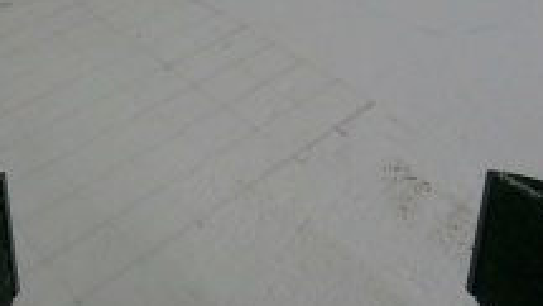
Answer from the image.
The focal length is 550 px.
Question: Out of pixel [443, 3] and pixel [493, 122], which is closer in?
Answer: Pixel [493, 122]

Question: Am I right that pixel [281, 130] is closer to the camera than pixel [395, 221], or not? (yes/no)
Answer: No

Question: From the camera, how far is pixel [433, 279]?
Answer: ~17.8 cm

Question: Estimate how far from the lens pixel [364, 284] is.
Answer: ~17.5 cm

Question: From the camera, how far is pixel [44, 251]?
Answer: ~17.3 cm

